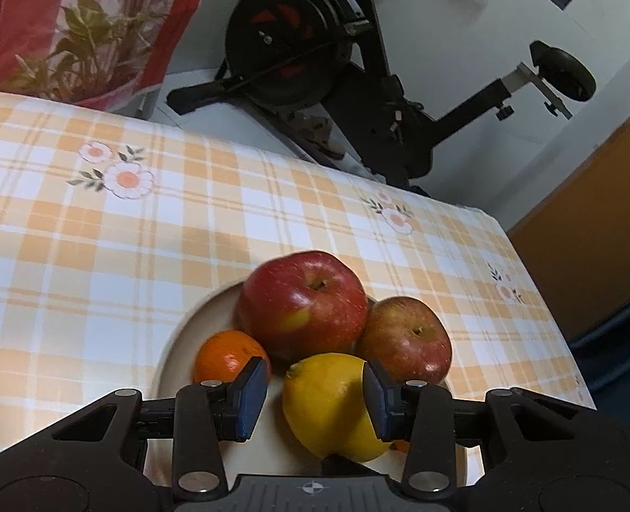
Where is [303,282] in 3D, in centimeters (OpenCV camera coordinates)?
(-0.6, 1.3, 19.7)

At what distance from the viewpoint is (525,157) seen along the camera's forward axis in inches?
46.11

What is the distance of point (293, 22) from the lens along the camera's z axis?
1.058 meters

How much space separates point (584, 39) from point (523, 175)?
54.8cm

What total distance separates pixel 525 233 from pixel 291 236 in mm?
660

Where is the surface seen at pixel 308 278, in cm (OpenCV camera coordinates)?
(-0.3, 1.2, 19.9)

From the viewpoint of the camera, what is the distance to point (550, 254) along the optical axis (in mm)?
743

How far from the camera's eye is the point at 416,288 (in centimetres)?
34.7

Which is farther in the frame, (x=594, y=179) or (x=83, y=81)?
(x=594, y=179)

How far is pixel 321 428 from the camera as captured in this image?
15.4cm

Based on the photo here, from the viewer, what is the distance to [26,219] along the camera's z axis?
0.193 metres

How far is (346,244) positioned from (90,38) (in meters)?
0.588

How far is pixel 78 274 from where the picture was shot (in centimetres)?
19.4

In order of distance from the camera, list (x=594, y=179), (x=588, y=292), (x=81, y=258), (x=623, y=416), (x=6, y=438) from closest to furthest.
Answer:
(x=6, y=438)
(x=81, y=258)
(x=623, y=416)
(x=594, y=179)
(x=588, y=292)

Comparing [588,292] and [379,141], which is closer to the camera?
[588,292]

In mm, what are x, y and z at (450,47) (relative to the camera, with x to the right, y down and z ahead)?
(454, -705, 1126)

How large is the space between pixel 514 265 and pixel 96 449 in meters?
0.557

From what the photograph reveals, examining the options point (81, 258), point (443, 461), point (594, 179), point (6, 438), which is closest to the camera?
point (443, 461)

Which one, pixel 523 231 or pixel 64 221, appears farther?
pixel 523 231

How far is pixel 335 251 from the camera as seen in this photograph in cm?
32.3

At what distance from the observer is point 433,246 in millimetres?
412

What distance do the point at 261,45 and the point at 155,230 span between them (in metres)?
1.132

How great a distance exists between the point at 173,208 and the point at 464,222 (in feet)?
1.273
